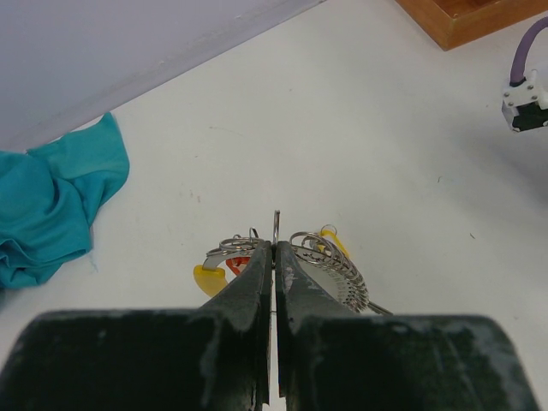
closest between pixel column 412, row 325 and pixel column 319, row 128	pixel column 412, row 325
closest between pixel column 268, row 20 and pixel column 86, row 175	pixel column 86, row 175
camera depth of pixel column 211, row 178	45.1 cm
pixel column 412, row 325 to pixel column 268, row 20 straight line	63.7 cm
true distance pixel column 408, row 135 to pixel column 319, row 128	11.5 cm
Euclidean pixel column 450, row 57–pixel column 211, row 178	37.3 cm
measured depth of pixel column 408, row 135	41.8 cm
